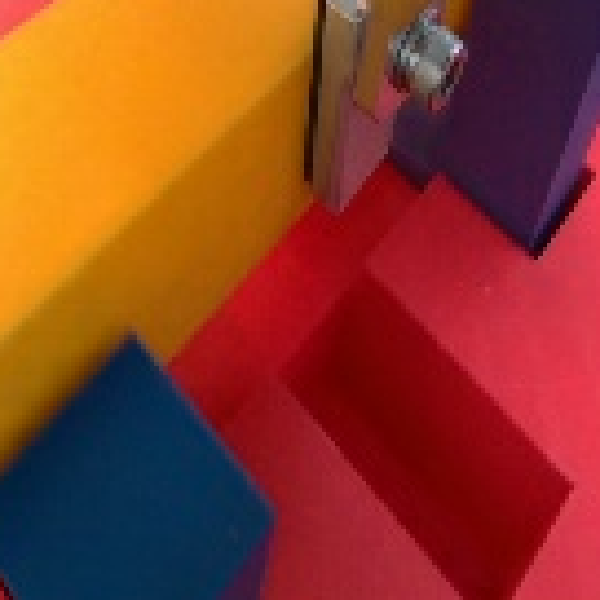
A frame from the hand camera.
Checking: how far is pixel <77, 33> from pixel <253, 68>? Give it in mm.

~29 millimeters

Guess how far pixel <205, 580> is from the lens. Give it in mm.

~91 millimeters

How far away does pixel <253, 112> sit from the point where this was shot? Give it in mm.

~106 millimeters

